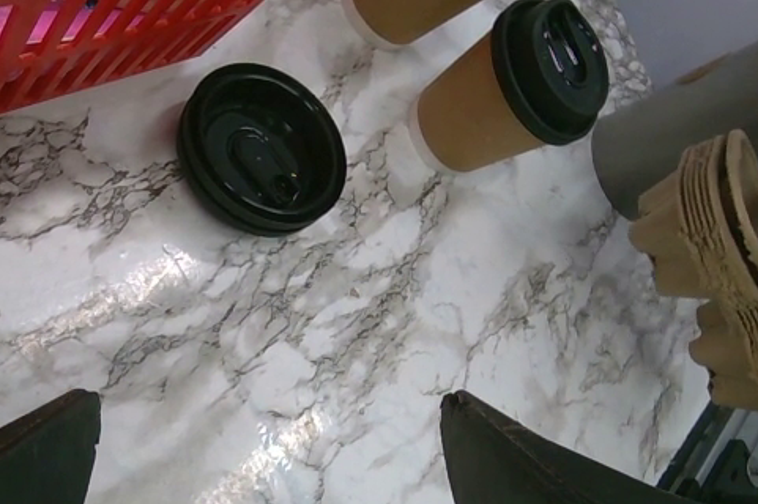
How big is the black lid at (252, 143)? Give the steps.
Actual size: about 8.7 cm
Edges: (197, 88), (323, 213)
Size in pixels = sqrt((323 - 197)^2 + (213 - 88)^2) = 177 px
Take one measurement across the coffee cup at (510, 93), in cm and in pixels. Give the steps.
Actual size: about 7.7 cm
Edges: (468, 51), (560, 143)
Size in pixels = sqrt((560 - 468)^2 + (143 - 51)^2) = 130 px
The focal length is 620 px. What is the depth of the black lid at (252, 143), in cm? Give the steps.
Depth = focal length * actual size / size in pixels = 620 * 8.7 / 177 = 30.5 cm
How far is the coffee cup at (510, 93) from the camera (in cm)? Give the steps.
Depth = focal length * actual size / size in pixels = 620 * 7.7 / 130 = 36.7 cm
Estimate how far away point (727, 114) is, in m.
0.466
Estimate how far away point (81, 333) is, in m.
0.279
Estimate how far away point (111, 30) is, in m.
0.233
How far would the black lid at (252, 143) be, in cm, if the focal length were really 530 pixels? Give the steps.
Depth = focal length * actual size / size in pixels = 530 * 8.7 / 177 = 26.1 cm
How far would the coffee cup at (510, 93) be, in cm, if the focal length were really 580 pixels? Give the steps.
Depth = focal length * actual size / size in pixels = 580 * 7.7 / 130 = 34.4 cm
